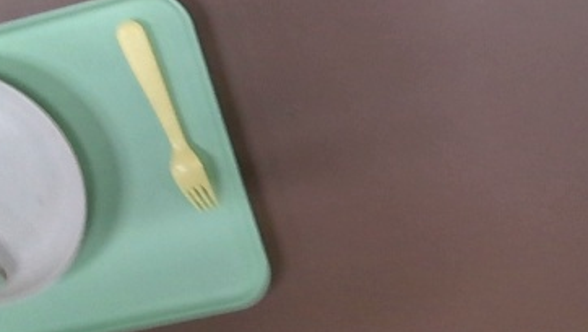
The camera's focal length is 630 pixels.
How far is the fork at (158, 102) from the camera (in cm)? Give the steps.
True size: about 15.6 cm
Edges: (123, 21), (204, 208)
Size in the image = sqrt((204 - 123)^2 + (208 - 21)^2) = 204 px
Depth = focal length * true size / size in the image = 630 * 15.6 / 204 = 48.2 cm
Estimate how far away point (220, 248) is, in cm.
51.3
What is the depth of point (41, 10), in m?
0.466
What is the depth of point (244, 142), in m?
0.491
